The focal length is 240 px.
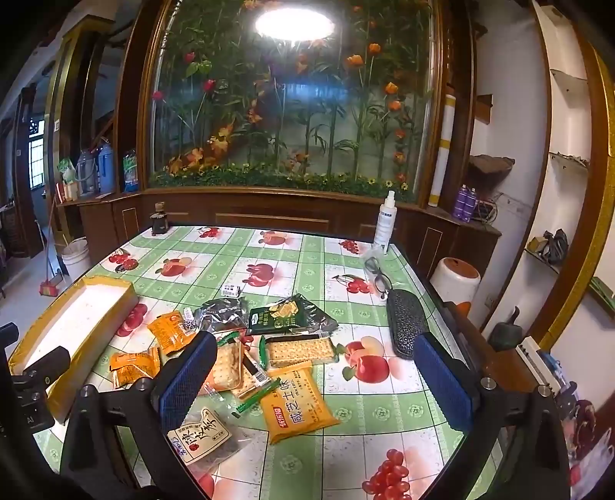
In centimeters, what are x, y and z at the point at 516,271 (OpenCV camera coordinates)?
(103.2, 3.5, 87.7)

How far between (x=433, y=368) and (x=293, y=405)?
0.652ft

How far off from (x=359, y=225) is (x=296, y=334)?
1108mm

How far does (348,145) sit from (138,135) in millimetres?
1334

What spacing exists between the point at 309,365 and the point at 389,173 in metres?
1.306

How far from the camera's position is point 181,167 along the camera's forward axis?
1205 millimetres

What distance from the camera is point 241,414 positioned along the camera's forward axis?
22.5 cm

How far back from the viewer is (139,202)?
1.209 metres

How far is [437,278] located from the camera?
1.164 meters

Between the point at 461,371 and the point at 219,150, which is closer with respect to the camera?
the point at 461,371

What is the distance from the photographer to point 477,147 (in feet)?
4.199

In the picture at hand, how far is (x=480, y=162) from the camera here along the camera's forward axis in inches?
43.55

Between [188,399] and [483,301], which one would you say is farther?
[483,301]

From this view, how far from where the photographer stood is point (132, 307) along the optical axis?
0.333m

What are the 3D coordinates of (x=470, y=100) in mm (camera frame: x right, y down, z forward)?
(979, -1022, 960)

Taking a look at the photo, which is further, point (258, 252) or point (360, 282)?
point (258, 252)

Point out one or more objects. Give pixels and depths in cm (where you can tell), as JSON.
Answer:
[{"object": "plum snack packet", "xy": [204, 437], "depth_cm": 16.7}, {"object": "tray", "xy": [129, 296], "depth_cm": 32.4}, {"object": "clear cracker pack", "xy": [300, 350]}, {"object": "yellow cracker bag", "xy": [298, 402], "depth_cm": 23.4}]

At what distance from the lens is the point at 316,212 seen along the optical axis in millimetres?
1316
